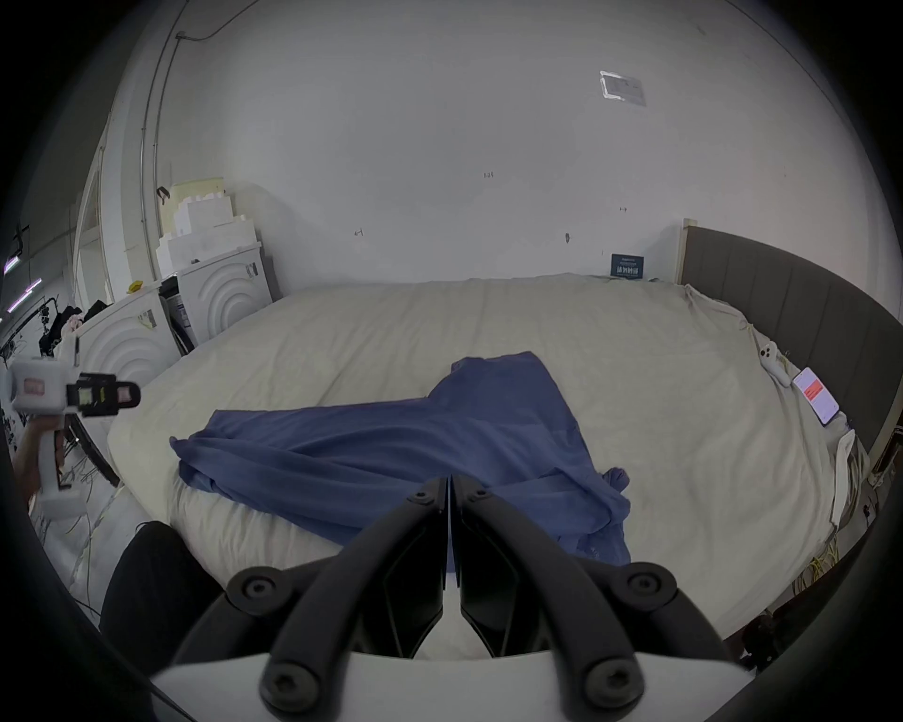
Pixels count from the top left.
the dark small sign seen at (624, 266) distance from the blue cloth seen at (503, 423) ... 1150 millimetres.
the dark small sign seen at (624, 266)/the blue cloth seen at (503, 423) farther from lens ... The dark small sign.
